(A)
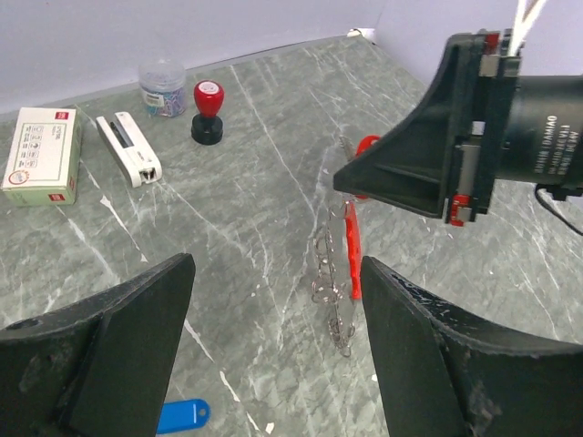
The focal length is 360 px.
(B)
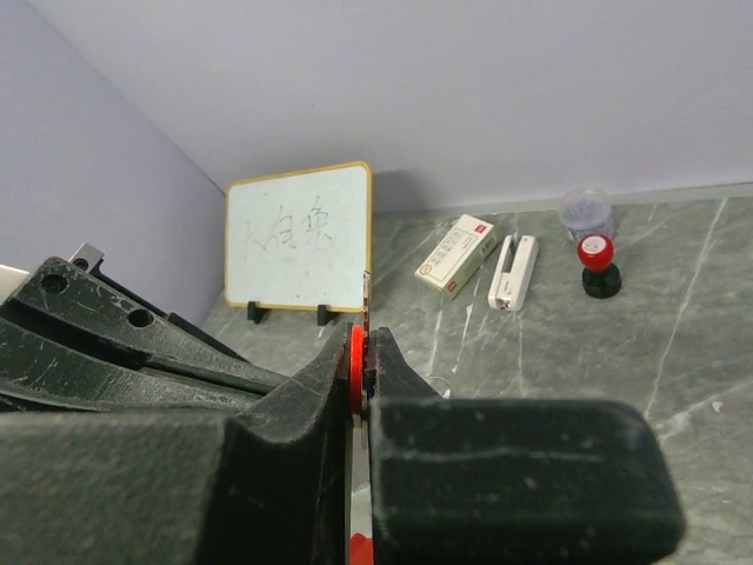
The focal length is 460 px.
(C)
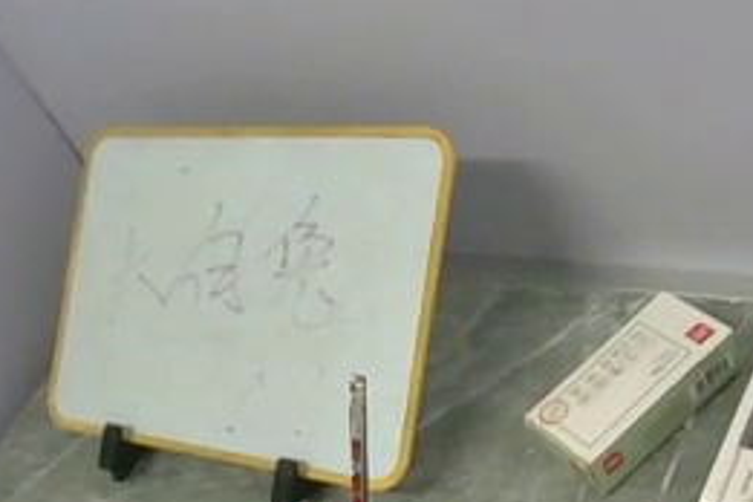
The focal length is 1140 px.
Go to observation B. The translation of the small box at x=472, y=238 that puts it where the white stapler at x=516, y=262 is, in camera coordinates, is 46 mm right, 33 mm down and 42 mm back.
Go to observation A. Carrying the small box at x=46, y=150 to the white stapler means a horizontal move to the right in the frame.
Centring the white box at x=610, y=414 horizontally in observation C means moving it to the left.
